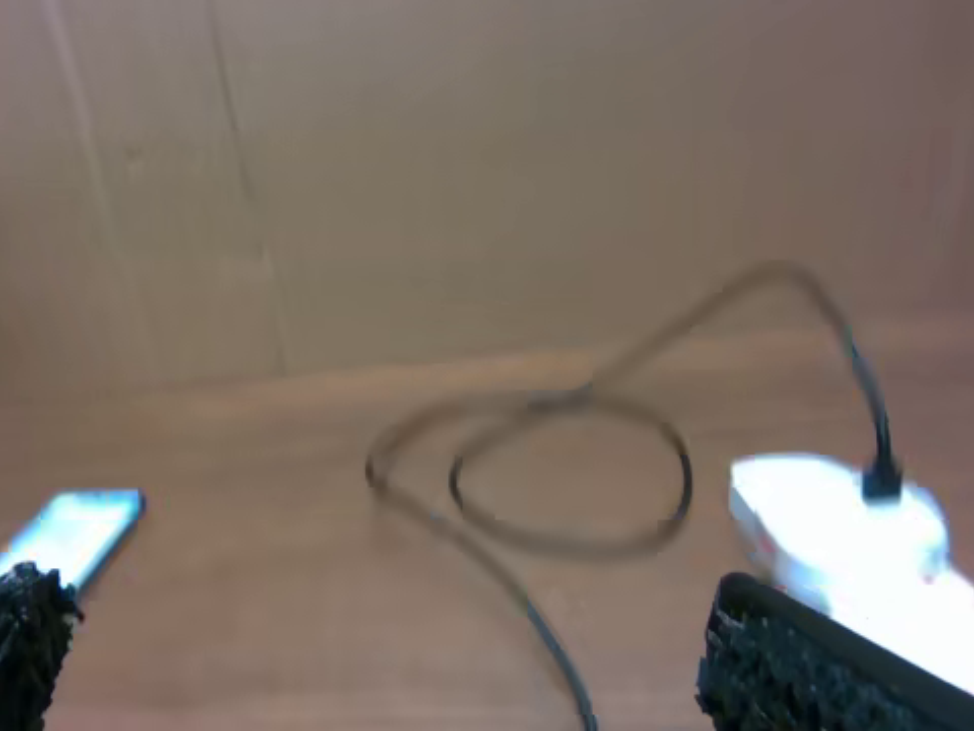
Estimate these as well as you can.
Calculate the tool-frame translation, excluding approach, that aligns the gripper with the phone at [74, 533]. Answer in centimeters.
21.9 cm to the left / 22.0 cm down
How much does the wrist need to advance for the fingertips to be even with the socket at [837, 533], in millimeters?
about 151 mm
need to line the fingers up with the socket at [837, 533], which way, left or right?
right
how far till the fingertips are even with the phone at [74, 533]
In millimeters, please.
about 285 mm
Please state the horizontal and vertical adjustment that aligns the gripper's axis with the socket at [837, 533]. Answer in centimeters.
18.6 cm to the right / 10.8 cm down
